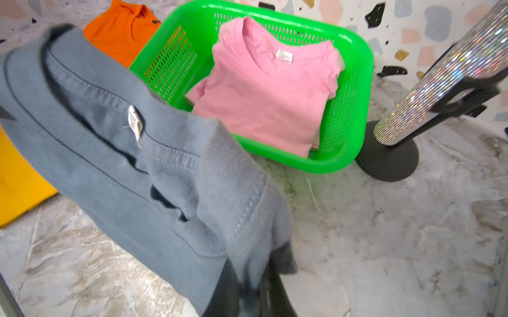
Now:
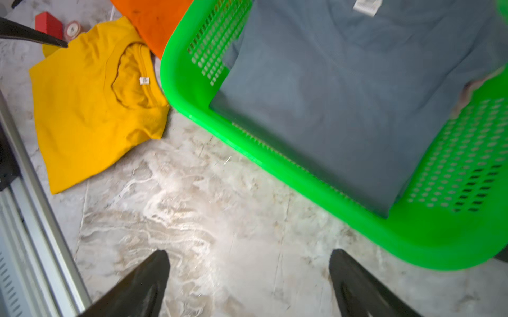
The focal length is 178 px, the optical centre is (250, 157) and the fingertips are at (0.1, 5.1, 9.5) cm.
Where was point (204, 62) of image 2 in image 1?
[162, 91]
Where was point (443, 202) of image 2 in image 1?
[336, 142]
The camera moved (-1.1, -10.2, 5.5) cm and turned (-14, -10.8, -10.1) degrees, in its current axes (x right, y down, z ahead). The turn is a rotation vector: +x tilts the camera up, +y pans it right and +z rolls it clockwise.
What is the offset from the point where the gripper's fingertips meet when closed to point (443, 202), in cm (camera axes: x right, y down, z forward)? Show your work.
Match in image 1: (336, 142)
Lens distortion: small
With the camera's turn undone = (336, 142) rotated by (14, 10.8, 10.1) degrees = (393, 113)
Parallax in y = 113 - 202 = -89 px
Pixels from centre = 113 - 157 = -44 px
Depth = (focal length × move down - pixels from centre × move ahead) / parallax = (178 × (-10.2) - (-44) × 5.5) / (-89) = (-1815.6 - (-242)) / (-89) = -1573.6 / (-89) = 17.7 cm
Right of the camera ≈ 19.3 cm
Down from the camera ≈ 4.2 cm
Offset = (right, down, depth) - fingertips = (19.3, 4.2, 17.7) - (0.1, 5.1, 9.5) = (19.2, -0.9, 8.2) cm
Is that point where the fingertips would close? no
